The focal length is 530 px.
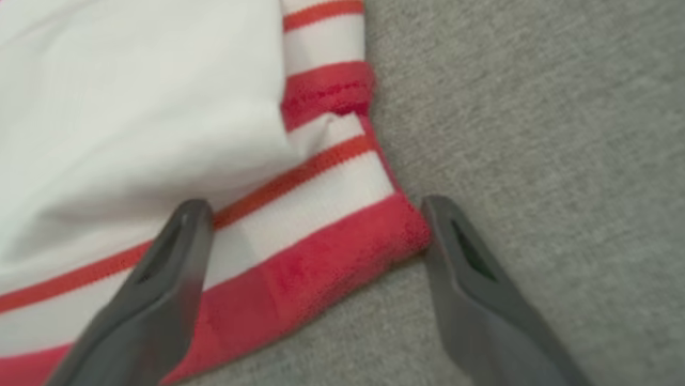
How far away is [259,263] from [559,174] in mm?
56

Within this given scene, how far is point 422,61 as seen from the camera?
10.6cm

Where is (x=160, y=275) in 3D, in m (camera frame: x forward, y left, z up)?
(0.083, 0.029, -0.013)

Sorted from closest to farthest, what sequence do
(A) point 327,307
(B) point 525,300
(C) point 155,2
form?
(B) point 525,300
(A) point 327,307
(C) point 155,2

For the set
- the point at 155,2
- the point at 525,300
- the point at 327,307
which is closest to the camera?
the point at 525,300

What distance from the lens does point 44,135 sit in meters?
0.12

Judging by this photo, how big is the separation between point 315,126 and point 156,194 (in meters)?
0.04

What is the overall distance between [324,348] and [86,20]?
100 mm

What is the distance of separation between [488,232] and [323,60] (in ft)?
0.15

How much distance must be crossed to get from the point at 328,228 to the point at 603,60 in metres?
0.06

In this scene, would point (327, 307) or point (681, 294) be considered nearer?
point (681, 294)

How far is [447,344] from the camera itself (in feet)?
0.29

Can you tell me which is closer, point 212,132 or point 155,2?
point 212,132

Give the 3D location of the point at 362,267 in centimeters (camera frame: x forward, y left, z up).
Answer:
(9.7, -0.4, -1.4)

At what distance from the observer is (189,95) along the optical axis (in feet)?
0.35

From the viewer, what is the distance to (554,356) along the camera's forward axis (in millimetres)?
72

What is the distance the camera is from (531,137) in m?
0.09

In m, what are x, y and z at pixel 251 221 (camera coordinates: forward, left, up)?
(0.105, 0.018, -0.006)

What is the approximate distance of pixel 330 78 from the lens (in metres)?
0.10

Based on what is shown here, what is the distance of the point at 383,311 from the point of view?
9.7cm

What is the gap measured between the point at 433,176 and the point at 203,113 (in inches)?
1.81

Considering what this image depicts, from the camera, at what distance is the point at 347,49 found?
4.21 inches

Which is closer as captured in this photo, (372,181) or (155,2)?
(372,181)
